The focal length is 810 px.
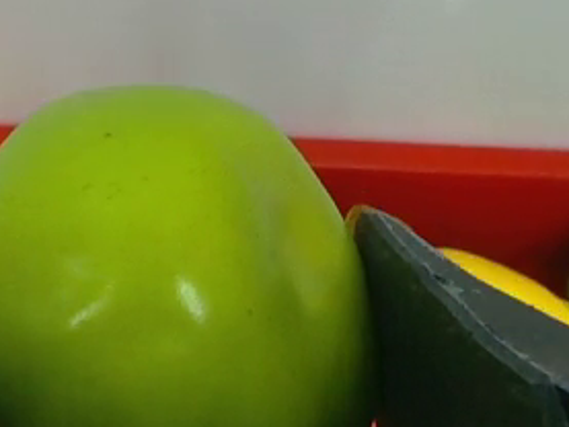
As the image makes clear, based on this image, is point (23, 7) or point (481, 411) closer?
point (481, 411)

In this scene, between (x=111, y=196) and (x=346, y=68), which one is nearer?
(x=111, y=196)

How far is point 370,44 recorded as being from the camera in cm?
27.3

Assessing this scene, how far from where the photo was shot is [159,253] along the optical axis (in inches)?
4.14

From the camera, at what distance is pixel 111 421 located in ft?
0.337

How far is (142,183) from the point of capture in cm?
11.0

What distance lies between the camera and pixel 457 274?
0.383 ft

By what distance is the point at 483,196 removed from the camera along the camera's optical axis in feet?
1.094

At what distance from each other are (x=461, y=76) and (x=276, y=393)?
208 mm

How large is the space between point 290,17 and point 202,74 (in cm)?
4.0

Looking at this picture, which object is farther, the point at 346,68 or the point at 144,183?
the point at 346,68

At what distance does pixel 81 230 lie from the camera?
10.6 cm

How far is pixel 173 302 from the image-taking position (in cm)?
10.3

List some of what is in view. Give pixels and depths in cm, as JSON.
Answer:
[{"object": "green fruit", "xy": [150, 241], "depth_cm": 10.6}]

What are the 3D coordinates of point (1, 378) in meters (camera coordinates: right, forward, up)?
(-0.037, 0.105, -0.022)

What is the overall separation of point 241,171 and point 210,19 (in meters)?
0.148

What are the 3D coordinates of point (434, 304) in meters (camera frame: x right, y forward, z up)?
(0.019, 0.110, -0.012)
